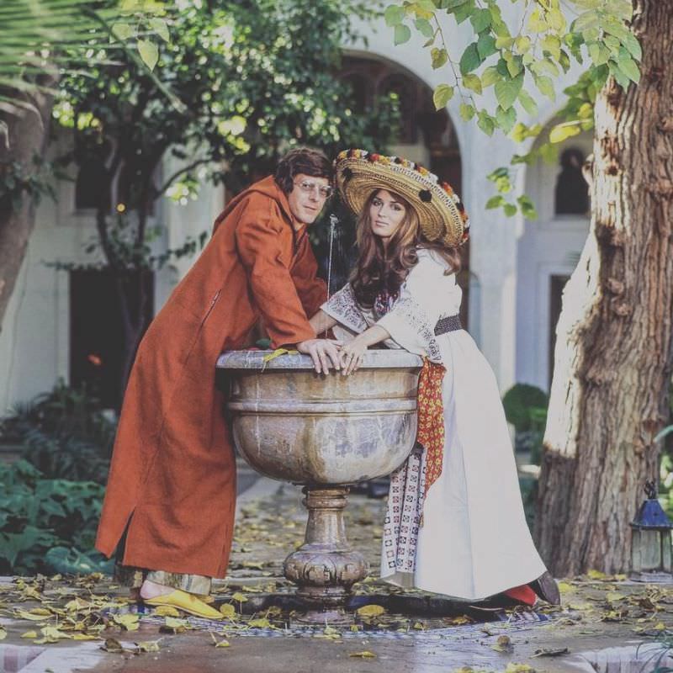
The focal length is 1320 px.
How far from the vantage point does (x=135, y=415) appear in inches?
184

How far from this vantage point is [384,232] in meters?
4.71

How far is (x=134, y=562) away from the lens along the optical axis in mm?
4566

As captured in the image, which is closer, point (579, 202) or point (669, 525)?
point (669, 525)

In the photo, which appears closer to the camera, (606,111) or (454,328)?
(454,328)

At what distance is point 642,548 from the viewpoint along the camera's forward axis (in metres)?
5.54

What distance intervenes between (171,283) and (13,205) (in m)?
5.82

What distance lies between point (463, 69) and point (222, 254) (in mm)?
1103

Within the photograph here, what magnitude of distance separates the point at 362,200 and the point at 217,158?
6.23 m

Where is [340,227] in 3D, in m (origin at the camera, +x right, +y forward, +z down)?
(0.01, 5.22, -0.43)

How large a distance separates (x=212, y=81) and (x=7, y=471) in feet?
12.9

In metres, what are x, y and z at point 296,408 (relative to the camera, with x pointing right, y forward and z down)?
(-0.13, 4.42, 0.24)

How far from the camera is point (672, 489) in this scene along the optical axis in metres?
8.27

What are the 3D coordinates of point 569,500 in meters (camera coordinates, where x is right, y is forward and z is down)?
(1.07, 6.06, 0.75)

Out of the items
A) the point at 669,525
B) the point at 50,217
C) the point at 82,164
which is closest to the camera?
the point at 669,525

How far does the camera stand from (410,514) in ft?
15.7

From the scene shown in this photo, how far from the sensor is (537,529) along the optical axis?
6266mm

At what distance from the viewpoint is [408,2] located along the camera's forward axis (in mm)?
4836

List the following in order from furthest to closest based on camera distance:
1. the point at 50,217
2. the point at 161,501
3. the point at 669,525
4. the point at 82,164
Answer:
the point at 50,217 > the point at 82,164 > the point at 669,525 > the point at 161,501

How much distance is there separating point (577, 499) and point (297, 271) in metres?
1.91

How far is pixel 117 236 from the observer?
1152cm

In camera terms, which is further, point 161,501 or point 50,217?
point 50,217

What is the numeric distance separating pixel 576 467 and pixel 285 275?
7.06 feet
